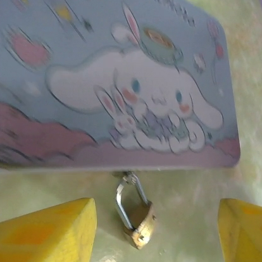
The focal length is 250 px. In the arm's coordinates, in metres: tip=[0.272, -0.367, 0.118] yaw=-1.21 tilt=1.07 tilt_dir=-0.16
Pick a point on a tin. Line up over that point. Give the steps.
Tin: pixel (103, 73)
Spot straight below the gripper: (55, 199)
Gap right in the picture ≈ -0.013 m (measured parallel to the ground, though from here the point appears right of the landing spot)
Gap up in the picture ≈ 0.060 m
Picture right, in the arm's axes = (cos(yaw), sin(yaw)) = (cos(-1.21), sin(-1.21)) = (0.353, -0.936)
Picture up, in the arm's axes = (-sin(yaw), cos(yaw)) = (0.936, 0.353)
Move = gap right × picture right + gap up × picture up = -0.013 × (0.353, -0.936) + 0.060 × (0.936, 0.353) = (0.052, 0.033) m
Goal = tip + move = (0.272, -0.367) + (0.052, 0.033) = (0.324, -0.334) m
Distance to move = √(0.052² + 0.033²) = 0.062 m
Lined up before moving (within 0.02 m)? 0.062 ≥ 0.02, so no
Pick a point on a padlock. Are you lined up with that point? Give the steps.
Padlock: pixel (135, 217)
Spot straight below the gripper: (55, 199)
Gap right in the picture ≈ 0.057 m
Gap up in the picture ≈ -0.011 m
Picture right, in the arm's axes = (cos(yaw), sin(yaw)) = (cos(-1.21), sin(-1.21)) = (0.353, -0.936)
Picture up, in the arm's axes = (-sin(yaw), cos(yaw)) = (0.936, 0.353)
Move = gap right × picture right + gap up × picture up = 0.057 × (0.353, -0.936) + (-0.011) × (0.936, 0.353) = (0.010, -0.057) m
Goal = tip + move = (0.272, -0.367) + (0.010, -0.057) = (0.282, -0.424) m
Distance to move = √(0.010² + (-0.057)²) = 0.058 m
Lined up (within 0.02 m)? 0.058 ≥ 0.02, so no
